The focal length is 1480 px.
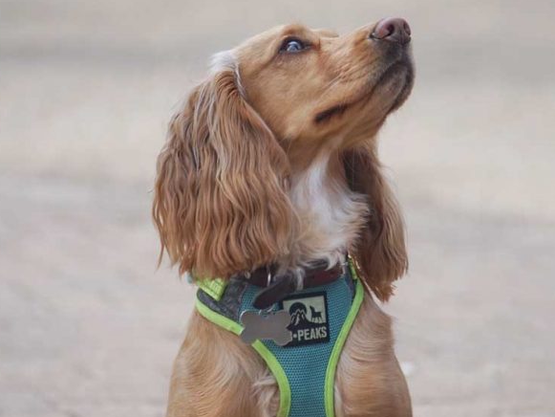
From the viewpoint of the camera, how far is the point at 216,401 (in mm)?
2962

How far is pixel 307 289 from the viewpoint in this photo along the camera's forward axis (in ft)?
10.1

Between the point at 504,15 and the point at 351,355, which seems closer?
the point at 351,355

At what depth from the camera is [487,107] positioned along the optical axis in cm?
927

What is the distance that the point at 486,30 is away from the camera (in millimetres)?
12017

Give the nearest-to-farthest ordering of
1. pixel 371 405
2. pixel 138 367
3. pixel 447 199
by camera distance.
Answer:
1. pixel 371 405
2. pixel 138 367
3. pixel 447 199

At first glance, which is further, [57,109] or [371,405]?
[57,109]

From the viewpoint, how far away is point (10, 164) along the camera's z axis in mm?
7973

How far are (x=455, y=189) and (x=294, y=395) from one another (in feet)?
14.9

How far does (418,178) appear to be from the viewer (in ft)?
25.0

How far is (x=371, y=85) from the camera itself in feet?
10.2

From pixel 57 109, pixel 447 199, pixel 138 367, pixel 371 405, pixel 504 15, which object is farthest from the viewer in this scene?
pixel 504 15

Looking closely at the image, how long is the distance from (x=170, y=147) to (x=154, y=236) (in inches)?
137

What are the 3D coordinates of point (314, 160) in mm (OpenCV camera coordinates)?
(81, -105, 3241)

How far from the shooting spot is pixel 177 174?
309 centimetres

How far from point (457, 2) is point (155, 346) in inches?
341

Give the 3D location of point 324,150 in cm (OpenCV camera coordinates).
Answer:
(10, -13, 322)

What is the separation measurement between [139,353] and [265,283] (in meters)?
1.99

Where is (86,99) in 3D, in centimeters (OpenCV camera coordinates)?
(-123, -70, 958)

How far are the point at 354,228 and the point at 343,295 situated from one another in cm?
20

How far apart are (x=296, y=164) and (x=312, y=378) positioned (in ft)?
1.67

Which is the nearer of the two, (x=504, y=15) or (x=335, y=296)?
(x=335, y=296)

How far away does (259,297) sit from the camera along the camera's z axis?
3.06 m
